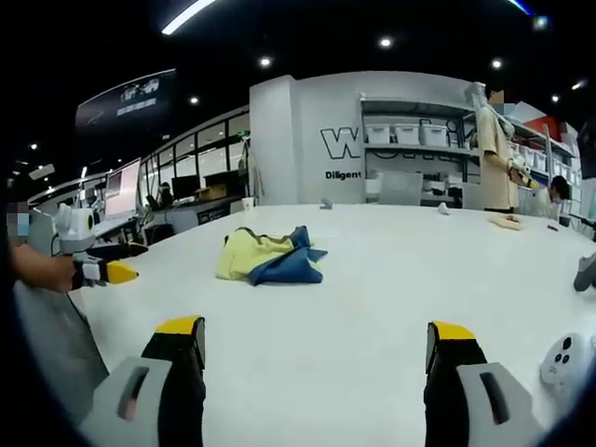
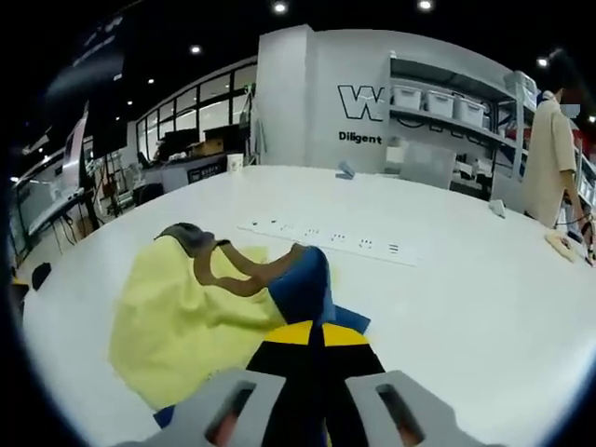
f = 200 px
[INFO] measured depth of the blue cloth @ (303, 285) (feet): 0.5
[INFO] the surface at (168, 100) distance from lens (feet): 10.8
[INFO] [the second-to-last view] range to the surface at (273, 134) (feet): 8.4
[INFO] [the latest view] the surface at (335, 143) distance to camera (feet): 7.6
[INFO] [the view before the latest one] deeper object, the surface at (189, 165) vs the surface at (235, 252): surface at (189, 165)
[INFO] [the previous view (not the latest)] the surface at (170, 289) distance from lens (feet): 1.0
